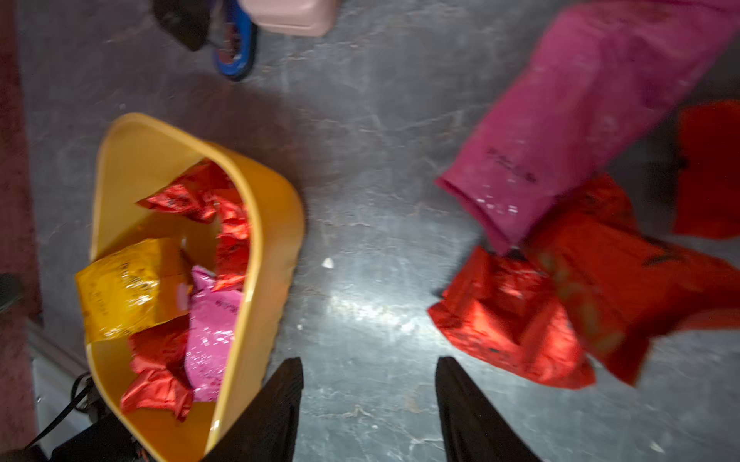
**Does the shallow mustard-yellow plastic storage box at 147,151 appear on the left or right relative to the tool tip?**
left

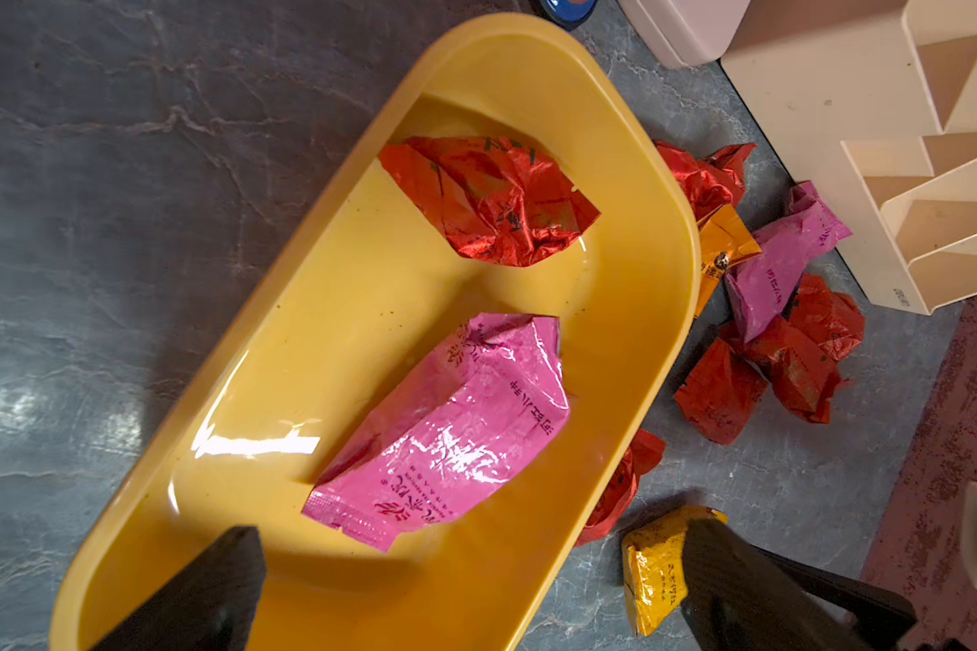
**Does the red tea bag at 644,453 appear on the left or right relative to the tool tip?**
right

